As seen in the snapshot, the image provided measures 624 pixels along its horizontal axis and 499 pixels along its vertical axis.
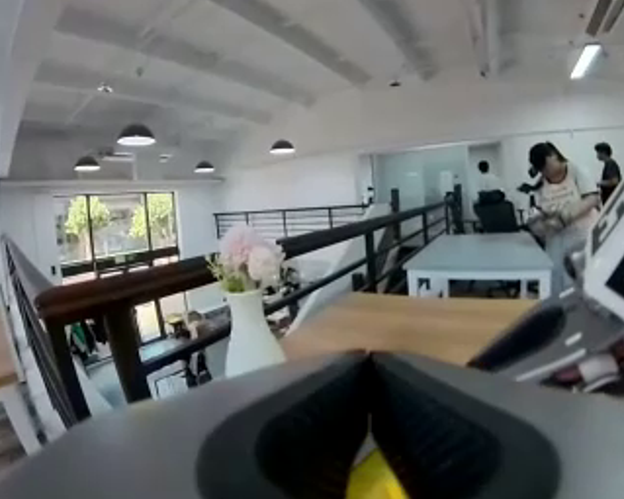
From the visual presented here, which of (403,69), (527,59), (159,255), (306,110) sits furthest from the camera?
(159,255)

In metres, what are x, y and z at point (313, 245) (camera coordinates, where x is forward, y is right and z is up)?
(1.268, 0.007, 0.016)

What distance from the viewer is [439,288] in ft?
9.654

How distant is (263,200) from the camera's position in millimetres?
7281

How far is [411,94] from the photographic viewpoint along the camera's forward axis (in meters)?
5.141

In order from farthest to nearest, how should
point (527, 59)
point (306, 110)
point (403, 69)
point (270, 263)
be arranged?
point (306, 110) → point (403, 69) → point (527, 59) → point (270, 263)

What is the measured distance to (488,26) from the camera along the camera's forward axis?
9.231ft

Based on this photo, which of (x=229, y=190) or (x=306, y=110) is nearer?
(x=306, y=110)

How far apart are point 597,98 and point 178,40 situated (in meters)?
7.229

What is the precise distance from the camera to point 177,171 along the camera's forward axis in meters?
6.800

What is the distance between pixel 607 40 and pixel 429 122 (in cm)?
339.6

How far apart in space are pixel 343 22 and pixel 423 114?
97.97 inches

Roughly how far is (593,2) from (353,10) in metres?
3.184

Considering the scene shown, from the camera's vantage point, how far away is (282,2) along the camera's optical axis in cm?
304.6

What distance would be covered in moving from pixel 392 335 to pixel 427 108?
5.554 metres

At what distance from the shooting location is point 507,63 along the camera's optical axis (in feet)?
13.172

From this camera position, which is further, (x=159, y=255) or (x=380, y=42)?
(x=159, y=255)

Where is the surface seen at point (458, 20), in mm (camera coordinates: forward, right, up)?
(3072, 2012, 3229)

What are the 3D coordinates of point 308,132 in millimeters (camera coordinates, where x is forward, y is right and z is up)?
(6371, -135, 2656)

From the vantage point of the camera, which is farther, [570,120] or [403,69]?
[403,69]

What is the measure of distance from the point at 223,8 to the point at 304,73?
258.1 cm

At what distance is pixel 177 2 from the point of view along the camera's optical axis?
2.784m

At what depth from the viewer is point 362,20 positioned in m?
3.435
